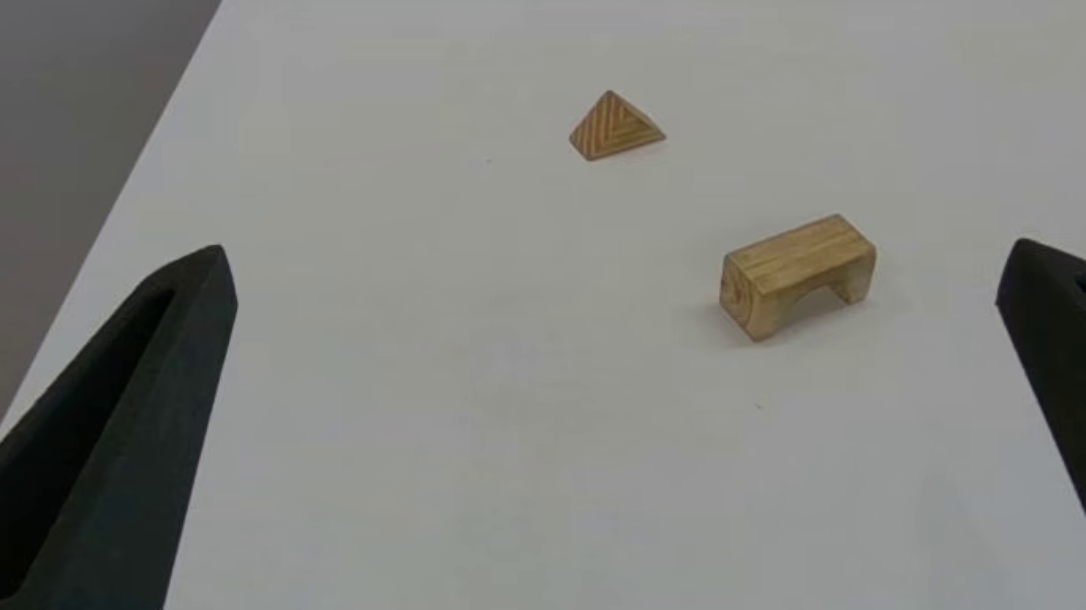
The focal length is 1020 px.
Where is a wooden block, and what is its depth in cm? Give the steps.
Location: (819, 255)
Edge pixels: (721, 306), (871, 246)
Size in pixels = √((871 − 721)² + (306 − 246)²) = 162 px
Real size ≈ 6.9 cm
Distance = focal length × real size ÷ size in pixels = 1020 × 6.9 ÷ 162 = 43.4 cm
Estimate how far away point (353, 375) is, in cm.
43.1
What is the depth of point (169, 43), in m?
0.77
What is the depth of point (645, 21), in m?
0.64
